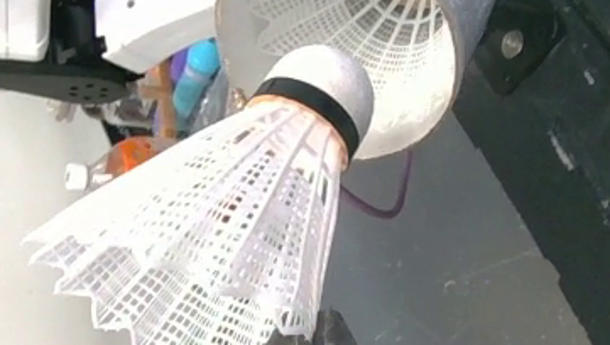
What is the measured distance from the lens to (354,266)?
27.33 inches

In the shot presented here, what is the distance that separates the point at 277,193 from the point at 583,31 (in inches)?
16.07

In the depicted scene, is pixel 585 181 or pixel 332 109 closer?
pixel 332 109

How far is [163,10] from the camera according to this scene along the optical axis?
55.6 centimetres

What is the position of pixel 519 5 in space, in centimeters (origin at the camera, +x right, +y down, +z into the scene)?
(15.4, -11.9, 52.9)

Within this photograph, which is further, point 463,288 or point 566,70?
point 463,288

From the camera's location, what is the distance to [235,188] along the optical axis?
0.14 metres

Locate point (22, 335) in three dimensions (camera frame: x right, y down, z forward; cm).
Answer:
(-88.6, 51.3, 227.8)

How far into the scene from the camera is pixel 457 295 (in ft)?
1.86

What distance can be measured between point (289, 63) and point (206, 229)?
46 millimetres

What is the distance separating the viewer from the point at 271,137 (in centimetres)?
14.8

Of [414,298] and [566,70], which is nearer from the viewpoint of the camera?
[566,70]

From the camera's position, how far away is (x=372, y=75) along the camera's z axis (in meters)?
0.20

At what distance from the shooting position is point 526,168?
51.7cm

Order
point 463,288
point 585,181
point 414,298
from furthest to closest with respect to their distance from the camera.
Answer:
point 414,298 → point 463,288 → point 585,181

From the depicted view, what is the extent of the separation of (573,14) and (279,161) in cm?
41.2

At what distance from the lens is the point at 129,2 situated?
57.2 centimetres

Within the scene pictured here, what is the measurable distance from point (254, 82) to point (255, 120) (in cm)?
5.6

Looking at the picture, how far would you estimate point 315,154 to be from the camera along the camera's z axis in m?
0.15

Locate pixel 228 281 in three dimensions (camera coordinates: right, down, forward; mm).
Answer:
(-14, 20, 132)

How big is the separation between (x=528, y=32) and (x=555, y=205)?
4.91 inches

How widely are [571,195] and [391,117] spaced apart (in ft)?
1.07

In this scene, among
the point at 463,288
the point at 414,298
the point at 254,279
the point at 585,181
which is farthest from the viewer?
the point at 414,298
